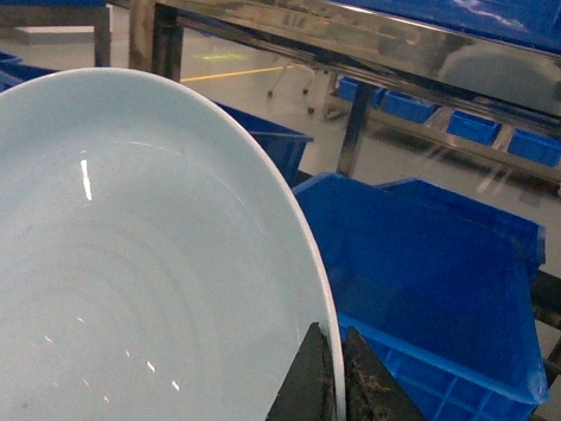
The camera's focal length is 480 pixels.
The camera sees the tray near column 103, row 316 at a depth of 0.133 metres.
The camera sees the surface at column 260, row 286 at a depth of 0.114 metres.
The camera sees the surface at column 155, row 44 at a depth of 0.563 metres.
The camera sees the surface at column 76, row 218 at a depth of 0.145 metres.
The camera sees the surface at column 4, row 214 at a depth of 0.152 metres.
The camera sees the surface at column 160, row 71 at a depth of 0.586 metres.
